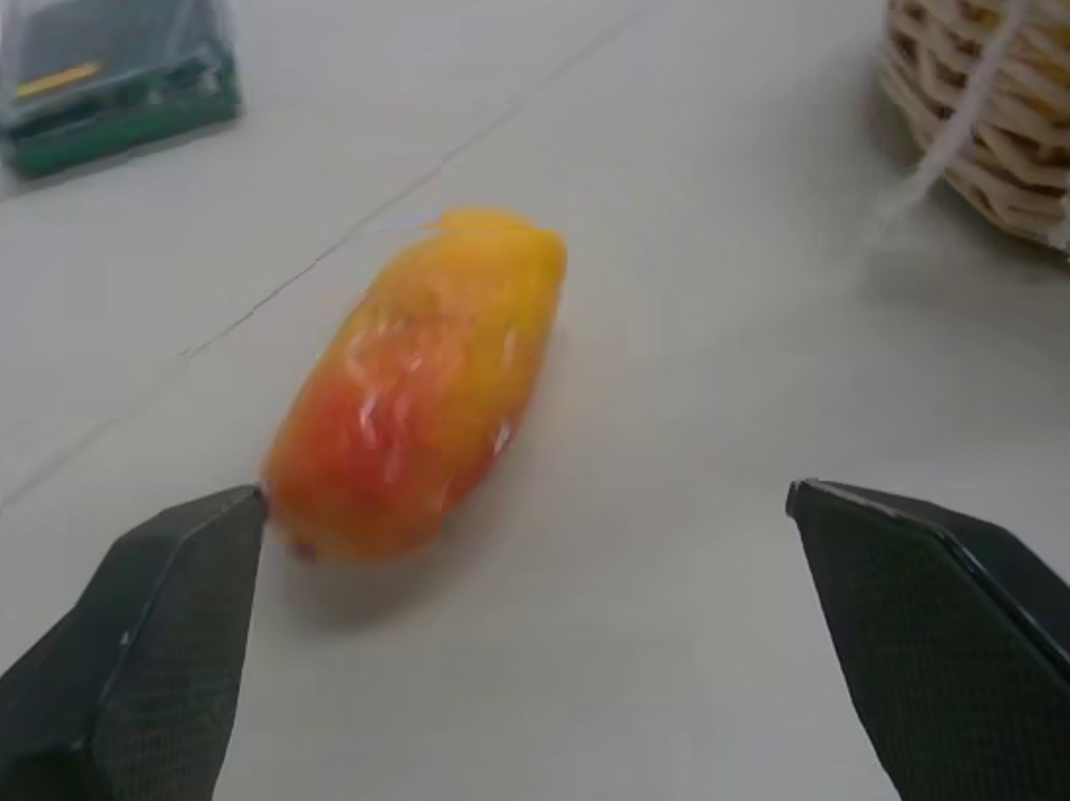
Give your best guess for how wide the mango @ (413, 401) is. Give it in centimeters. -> About 5.3cm
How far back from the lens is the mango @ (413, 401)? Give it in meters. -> About 0.182m
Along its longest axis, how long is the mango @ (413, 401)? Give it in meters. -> About 0.111m
